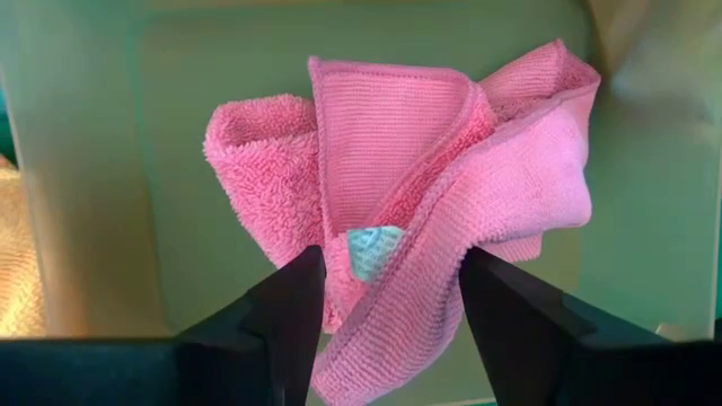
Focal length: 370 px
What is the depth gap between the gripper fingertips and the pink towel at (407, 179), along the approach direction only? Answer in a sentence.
For the fingertips to be even with the pink towel at (407, 179), the arm must advance 2.4 in.
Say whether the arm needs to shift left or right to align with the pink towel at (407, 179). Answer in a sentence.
The pink towel at (407, 179) is positioned to the gripper's right.
